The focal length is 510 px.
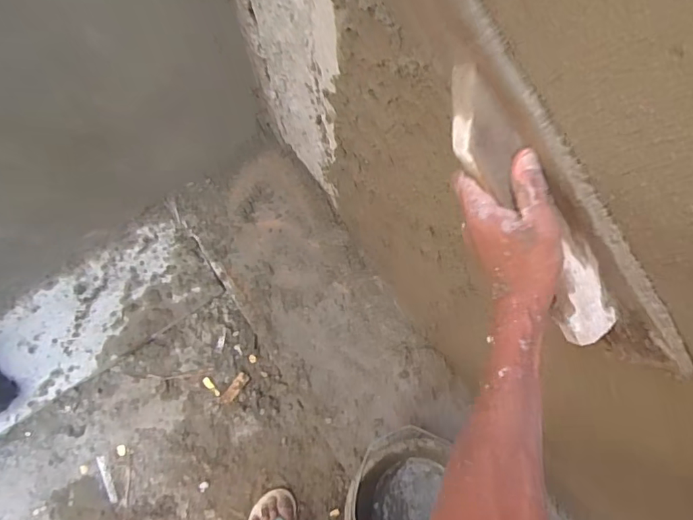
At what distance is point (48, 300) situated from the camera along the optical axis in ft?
4.75

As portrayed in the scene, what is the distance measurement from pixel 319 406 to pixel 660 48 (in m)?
1.15

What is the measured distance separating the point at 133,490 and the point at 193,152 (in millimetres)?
911

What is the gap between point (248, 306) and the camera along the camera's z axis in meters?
1.37

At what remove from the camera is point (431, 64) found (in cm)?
47.4

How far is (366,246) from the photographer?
128.9 cm

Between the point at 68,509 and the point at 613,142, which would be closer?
the point at 613,142

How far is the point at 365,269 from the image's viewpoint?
1.33 meters

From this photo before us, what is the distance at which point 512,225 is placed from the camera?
1.351ft

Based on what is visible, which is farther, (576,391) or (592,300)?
(576,391)

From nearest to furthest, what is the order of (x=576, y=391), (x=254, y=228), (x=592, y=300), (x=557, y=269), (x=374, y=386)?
(x=557, y=269)
(x=592, y=300)
(x=576, y=391)
(x=374, y=386)
(x=254, y=228)

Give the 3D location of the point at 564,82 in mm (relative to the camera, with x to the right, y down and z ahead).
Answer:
(159, -130, 353)

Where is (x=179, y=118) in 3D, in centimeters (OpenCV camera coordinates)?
(-49.6, -42.7, 149.0)

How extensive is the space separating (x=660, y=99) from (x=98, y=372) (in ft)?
4.67

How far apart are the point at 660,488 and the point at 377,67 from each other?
0.88 meters

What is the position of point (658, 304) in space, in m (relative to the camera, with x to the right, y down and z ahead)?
(0.260, 0.036, 0.417)

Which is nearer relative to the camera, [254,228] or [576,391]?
[576,391]

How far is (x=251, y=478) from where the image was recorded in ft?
4.29

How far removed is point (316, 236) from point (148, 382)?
574mm

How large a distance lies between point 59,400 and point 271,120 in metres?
0.91

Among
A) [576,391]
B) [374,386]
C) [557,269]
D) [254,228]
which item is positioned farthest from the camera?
[254,228]

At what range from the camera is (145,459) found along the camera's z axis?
1.32m

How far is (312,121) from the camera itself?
1071mm
